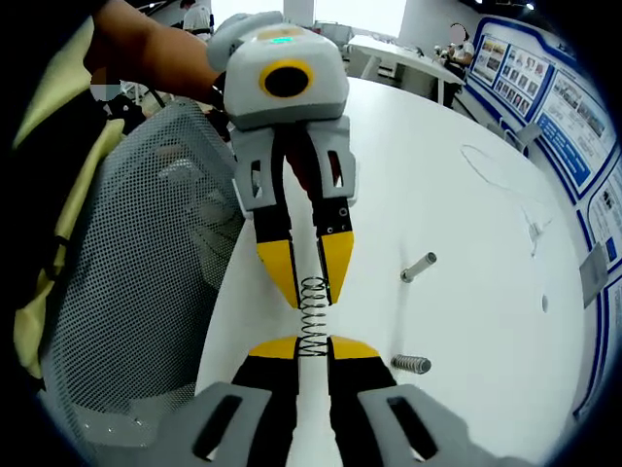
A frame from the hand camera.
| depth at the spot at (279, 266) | 12.7 centimeters |
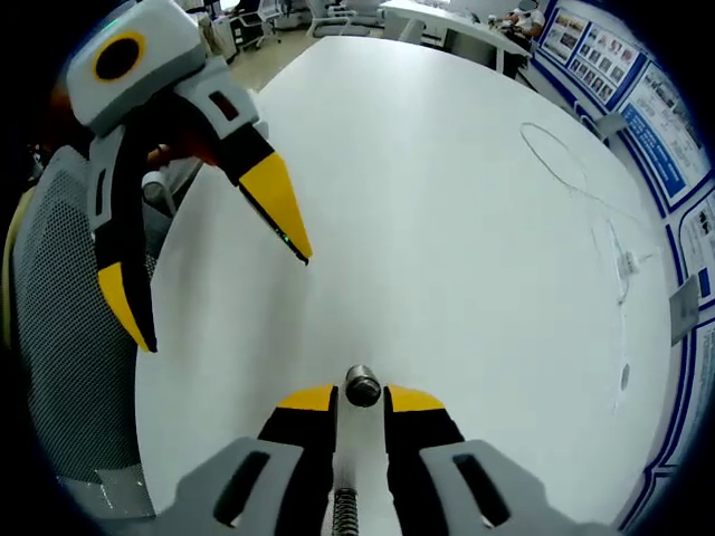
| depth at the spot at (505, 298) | 17.0 centimeters |
